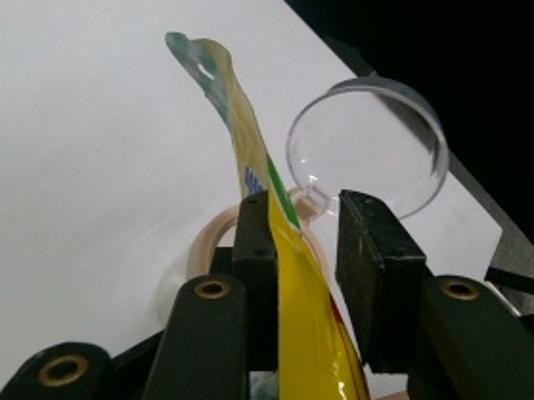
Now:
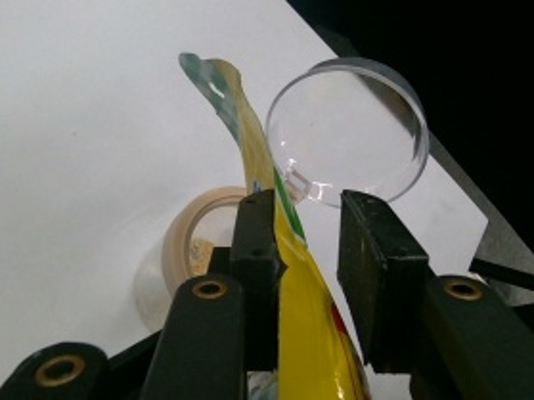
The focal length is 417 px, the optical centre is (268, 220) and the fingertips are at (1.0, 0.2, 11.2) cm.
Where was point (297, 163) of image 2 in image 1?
[317, 180]
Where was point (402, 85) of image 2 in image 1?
[422, 104]
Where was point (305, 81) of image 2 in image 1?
[325, 101]
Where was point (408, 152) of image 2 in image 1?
[426, 167]
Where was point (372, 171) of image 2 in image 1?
[391, 186]
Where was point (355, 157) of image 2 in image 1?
[374, 174]
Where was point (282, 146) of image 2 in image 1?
[302, 163]
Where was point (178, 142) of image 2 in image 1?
[198, 158]
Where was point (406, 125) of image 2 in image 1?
[424, 141]
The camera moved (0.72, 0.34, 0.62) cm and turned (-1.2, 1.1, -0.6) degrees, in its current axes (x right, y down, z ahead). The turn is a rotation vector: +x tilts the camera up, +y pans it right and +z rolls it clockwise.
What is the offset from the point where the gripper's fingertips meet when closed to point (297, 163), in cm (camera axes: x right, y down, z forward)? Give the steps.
Same point in image 1: (317, 180)
Lens distortion: small
Corrected for the turn = (317, 180) rotated by (1.2, -1.1, 0.6) degrees = (309, 172)
Disparity in x = 309 − 297 = 12 px
Pixels from centre = 309 − 268 = 41 px
Depth = (focal length × move right − pixels from centre × move ahead) / disparity = (417 × 0.72 − 41 × 0.62) / 12 = (300.24 − 25.42) / 12 = 274.82 / 12 = 22.9 cm
Right of the camera = (x − centre x) × depth / focal length = (297 − 268) × 22.9 / 417 = 1.6 cm
Down from the camera = (y − centre y) × depth / focal length = (163 − 220) × 22.9 / 417 = -3.1 cm
Offset = (right, down, depth) − fingertips = (1.6, -3.1, 22.9) − (1.0, 0.2, 11.2) = (0.6, -3.3, 11.7) cm
Is that point where the fingertips would close? no
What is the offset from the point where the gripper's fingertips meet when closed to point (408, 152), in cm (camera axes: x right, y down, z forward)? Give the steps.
Same point in image 1: (426, 167)
Lens distortion: small
Corrected for the turn = (426, 167) rotated by (1.2, -1.1, 0.6) degrees = (418, 160)
Disparity in x = 418 − 408 = 10 px
Pixels from centre = 418 − 268 = 150 px
Depth = (focal length × move right − pixels from centre × move ahead) / disparity = (417 × 0.72 − 150 × 0.62) / 10 = (300.24 − 93) / 10 = 207.24 / 10 = 20.7 cm
Right of the camera = (x − centre x) × depth / focal length = (408 − 268) × 20.7 / 417 = 6.9 cm
Down from the camera = (y − centre y) × depth / focal length = (152 − 220) × 20.7 / 417 = -3.4 cm
Offset = (right, down, depth) − fingertips = (6.9, -3.4, 20.7) − (1.0, 0.2, 11.2) = (5.9, -3.6, 9.5) cm
Is that point where the fingertips would close? no
